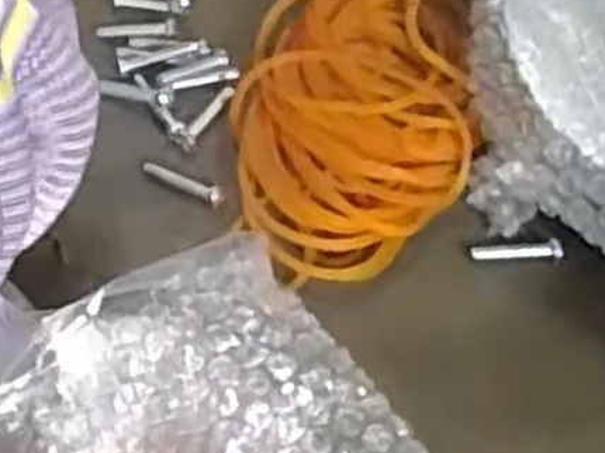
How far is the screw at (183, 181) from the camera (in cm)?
29.8
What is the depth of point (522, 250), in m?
0.288
